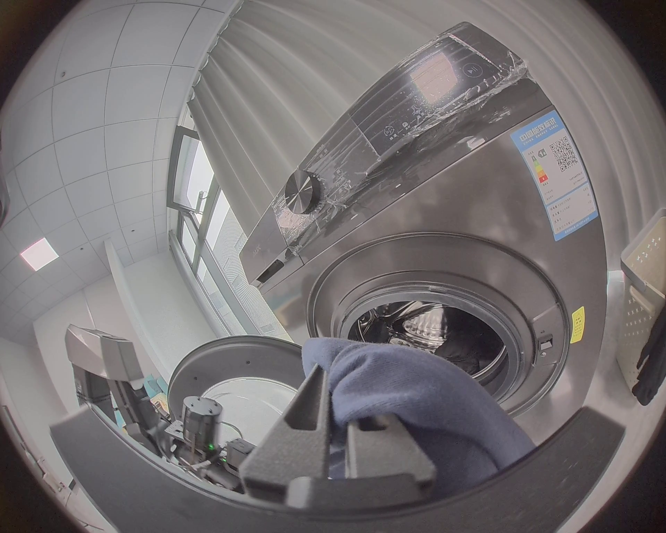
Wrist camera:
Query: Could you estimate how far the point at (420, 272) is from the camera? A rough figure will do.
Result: Its depth is about 21 centimeters.
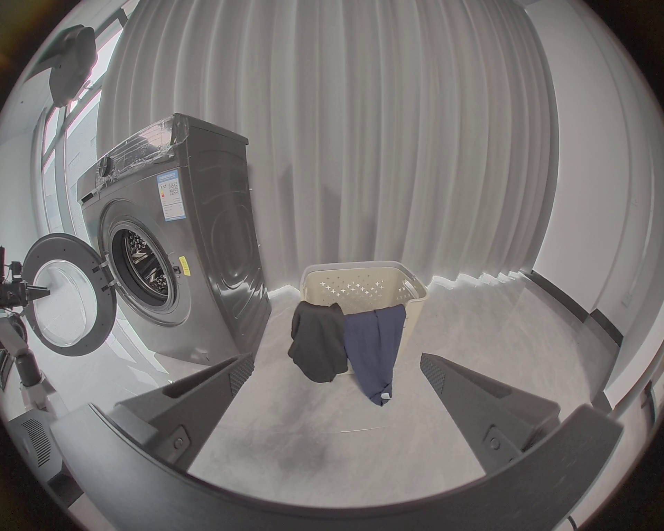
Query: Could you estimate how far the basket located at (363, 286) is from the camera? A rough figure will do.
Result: Its depth is about 72 centimeters.
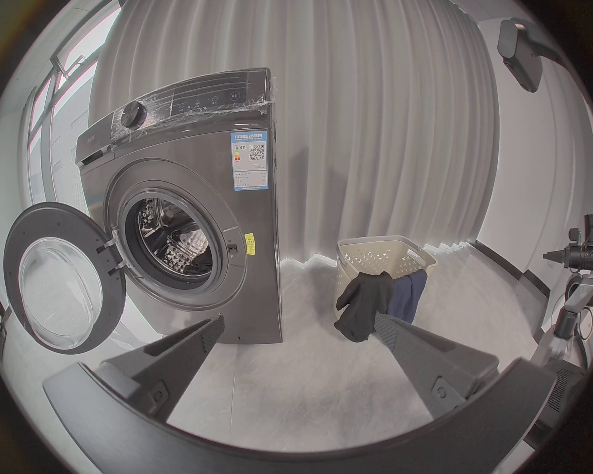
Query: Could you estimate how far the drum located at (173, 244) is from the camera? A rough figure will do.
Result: Its depth is about 64 centimeters.
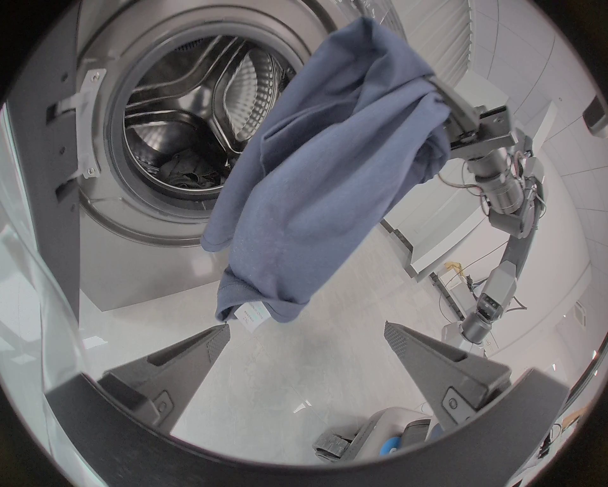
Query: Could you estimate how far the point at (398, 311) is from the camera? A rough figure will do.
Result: Its depth is about 104 centimeters.
